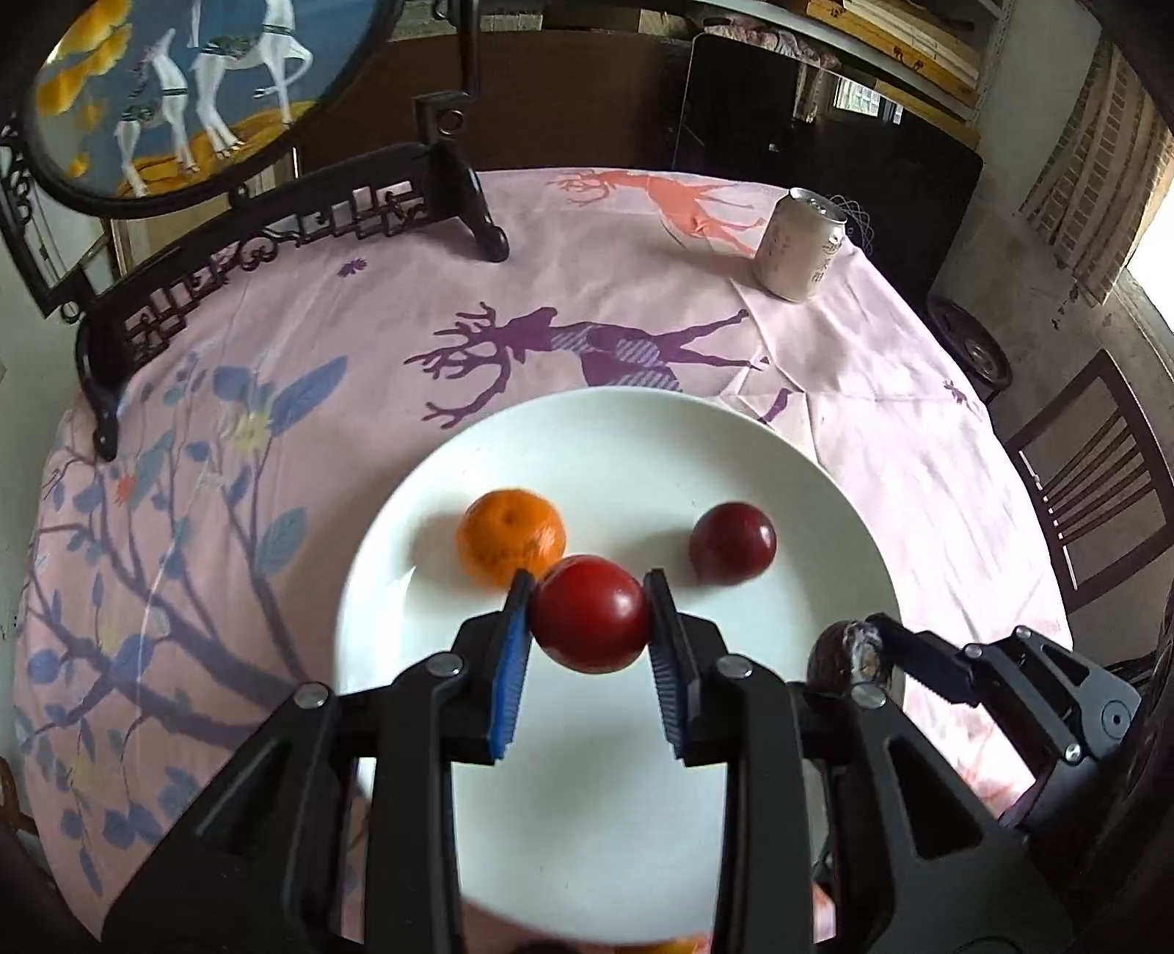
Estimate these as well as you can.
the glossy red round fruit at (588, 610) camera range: 10cm
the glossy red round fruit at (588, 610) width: 3cm
